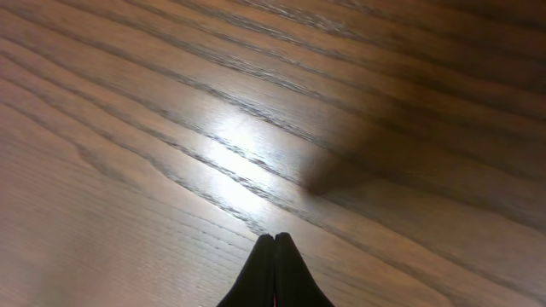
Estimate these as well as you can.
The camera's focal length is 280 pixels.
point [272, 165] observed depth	10.7 cm.
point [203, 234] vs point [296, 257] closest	Point [296, 257].
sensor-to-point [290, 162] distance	10.4 cm.
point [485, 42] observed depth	7.3 cm.
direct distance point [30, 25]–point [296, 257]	13.9 cm.
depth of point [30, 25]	11.3 cm.
